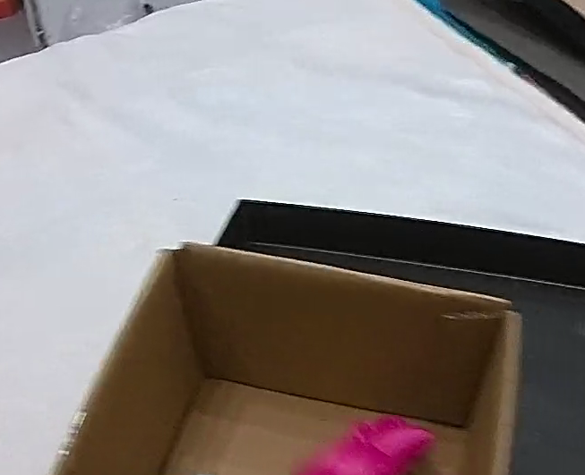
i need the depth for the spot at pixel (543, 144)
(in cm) 48.4 centimeters.
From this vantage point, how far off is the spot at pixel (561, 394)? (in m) 0.324 meters.
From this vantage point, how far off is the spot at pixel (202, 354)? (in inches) 12.9 inches.
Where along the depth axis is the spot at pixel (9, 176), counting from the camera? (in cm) 52.2 centimeters.
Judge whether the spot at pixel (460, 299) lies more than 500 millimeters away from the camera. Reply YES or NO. NO.
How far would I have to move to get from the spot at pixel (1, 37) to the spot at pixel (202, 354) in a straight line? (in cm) 189.6 centimeters.
